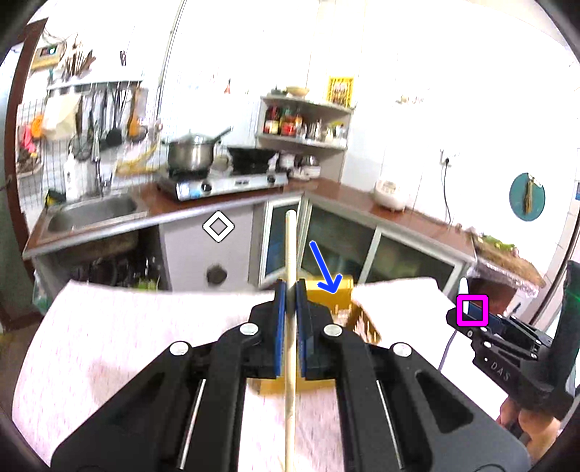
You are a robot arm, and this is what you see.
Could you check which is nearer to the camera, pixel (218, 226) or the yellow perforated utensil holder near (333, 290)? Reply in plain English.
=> Pixel (218, 226) and the yellow perforated utensil holder near (333, 290) differ in depth, and the closer of them is the yellow perforated utensil holder near (333, 290).
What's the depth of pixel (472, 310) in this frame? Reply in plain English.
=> The photo places pixel (472, 310) at a depth of 0.170 meters.
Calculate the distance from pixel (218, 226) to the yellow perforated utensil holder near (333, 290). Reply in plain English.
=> The direct distance between pixel (218, 226) and the yellow perforated utensil holder near (333, 290) works out to 0.904 meters.
